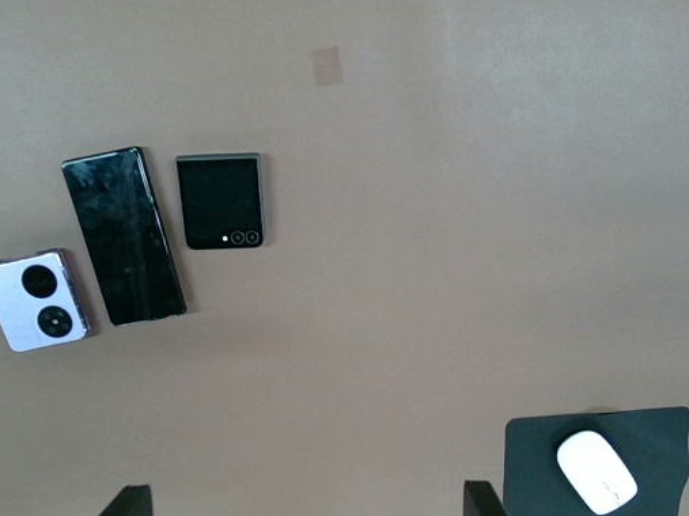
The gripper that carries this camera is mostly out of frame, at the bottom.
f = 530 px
[request] The black flip phone located at (109, 185): how far above or below the gripper axis, as the wrist camera sees it? A rough figure will do.
[reply] 13 centimetres up.
[request] Give the along-axis distance from the fingertip plane to the black flip phone located at (109, 185). A rough figure will do.
[reply] 32 centimetres.
[request] By how much, and which way, is the black flip phone located at (109, 185) off to the side of the gripper? A rough figure will do.
[reply] 20 centimetres left.
